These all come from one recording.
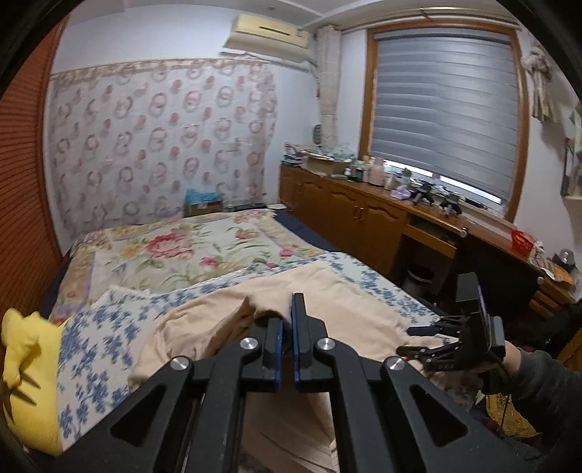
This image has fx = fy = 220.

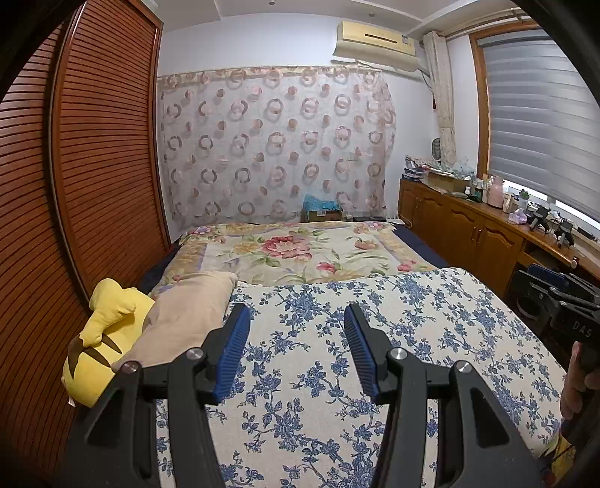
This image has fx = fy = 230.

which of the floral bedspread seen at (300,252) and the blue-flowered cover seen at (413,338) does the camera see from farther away The floral bedspread is the farther one.
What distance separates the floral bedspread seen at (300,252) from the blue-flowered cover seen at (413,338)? It's about 0.921 m.
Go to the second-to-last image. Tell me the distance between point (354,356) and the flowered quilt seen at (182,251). Somewhere around 1.119 m.
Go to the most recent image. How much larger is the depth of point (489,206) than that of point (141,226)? Around 0.390 m deeper.
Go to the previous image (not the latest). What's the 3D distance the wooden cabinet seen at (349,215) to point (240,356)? It's about 1.713 m.
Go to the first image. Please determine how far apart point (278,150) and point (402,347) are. Around 2.329 m.
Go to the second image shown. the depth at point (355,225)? The depth is 1.534 m.
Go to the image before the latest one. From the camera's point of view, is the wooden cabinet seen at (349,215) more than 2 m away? no
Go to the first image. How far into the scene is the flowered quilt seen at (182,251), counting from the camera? About 1.039 m from the camera.
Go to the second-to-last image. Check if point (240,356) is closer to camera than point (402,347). yes
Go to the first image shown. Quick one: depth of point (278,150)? Point (278,150) sits about 2.290 m away.
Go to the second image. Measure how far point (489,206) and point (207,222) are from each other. approx 2.504 m
